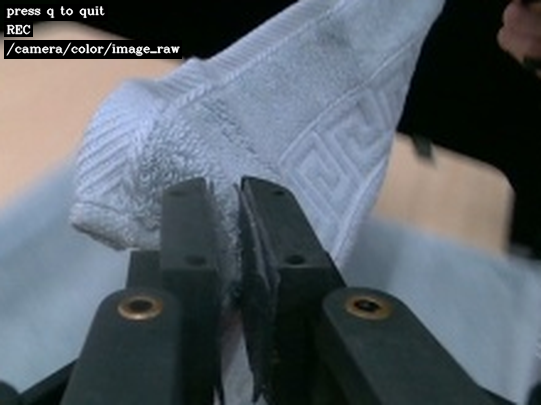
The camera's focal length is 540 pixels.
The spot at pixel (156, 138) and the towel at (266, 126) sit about 5.4 cm from each other.
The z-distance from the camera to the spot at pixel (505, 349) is 40.3 cm.
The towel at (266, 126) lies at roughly 16.4 cm from the camera.
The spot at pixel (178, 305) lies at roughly 7.1 cm from the camera.
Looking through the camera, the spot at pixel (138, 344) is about 6.2 cm away.
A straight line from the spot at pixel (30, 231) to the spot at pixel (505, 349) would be 34.7 cm long.
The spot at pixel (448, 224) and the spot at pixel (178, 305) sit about 49.3 cm from each other.
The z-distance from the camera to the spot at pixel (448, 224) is 53.2 cm.
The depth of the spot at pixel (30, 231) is 37.6 cm.
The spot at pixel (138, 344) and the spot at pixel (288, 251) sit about 2.9 cm from each other.
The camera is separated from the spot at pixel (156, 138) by 11.7 cm.
